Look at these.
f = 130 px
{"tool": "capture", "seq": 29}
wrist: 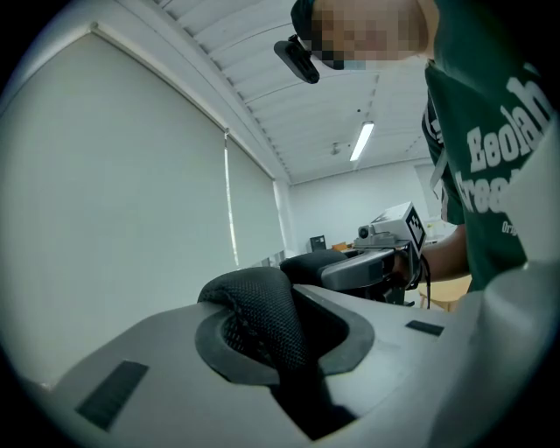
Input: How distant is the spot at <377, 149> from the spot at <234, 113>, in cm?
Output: approx 378 centimetres
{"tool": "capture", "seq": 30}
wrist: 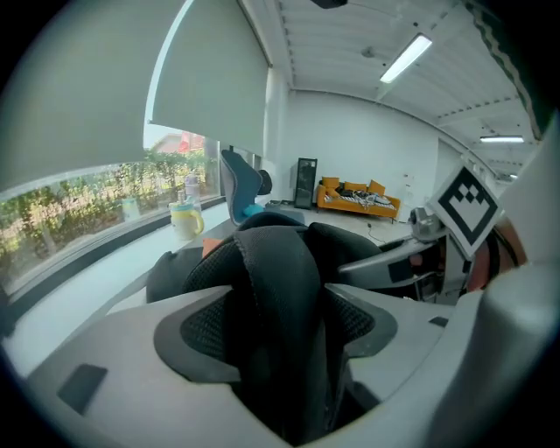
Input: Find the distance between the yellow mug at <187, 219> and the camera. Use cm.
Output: It's about 54 centimetres away.
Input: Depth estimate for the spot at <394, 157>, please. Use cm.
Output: Depth: 253 centimetres.
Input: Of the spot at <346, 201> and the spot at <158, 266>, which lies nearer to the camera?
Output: The spot at <158, 266>, I think.
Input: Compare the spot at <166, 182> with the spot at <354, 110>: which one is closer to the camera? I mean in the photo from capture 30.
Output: The spot at <166, 182> is in front.
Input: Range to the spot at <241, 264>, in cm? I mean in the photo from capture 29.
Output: The camera is 134 centimetres from the spot at <241, 264>.
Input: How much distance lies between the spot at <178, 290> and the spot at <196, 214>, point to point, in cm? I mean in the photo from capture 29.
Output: My estimate is 55 centimetres.
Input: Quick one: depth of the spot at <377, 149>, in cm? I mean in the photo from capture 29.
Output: The depth is 296 centimetres.
